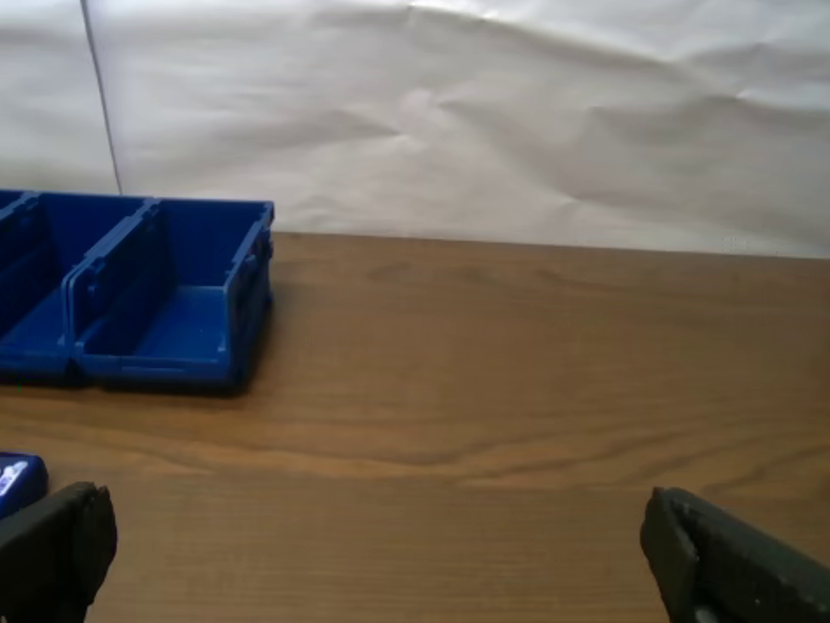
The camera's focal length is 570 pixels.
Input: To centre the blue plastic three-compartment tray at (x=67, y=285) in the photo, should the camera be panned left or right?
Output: left
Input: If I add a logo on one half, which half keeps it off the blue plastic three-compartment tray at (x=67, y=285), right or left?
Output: right
